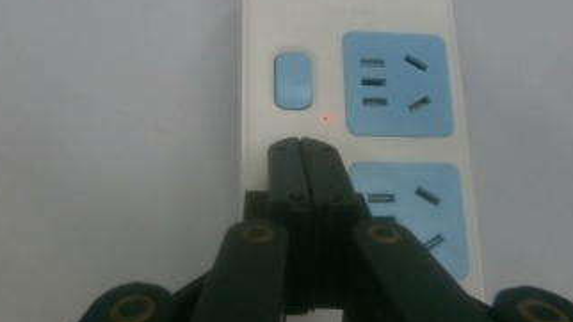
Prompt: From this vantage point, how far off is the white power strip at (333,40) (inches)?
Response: 4.8 in

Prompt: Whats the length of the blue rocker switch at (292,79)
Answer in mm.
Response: 18 mm

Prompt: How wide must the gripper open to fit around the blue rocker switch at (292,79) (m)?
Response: 0.012 m

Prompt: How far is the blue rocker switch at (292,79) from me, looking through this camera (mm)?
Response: 120 mm

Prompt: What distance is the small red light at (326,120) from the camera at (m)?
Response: 0.117 m

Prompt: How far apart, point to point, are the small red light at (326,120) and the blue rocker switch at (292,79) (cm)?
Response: 1.6 cm

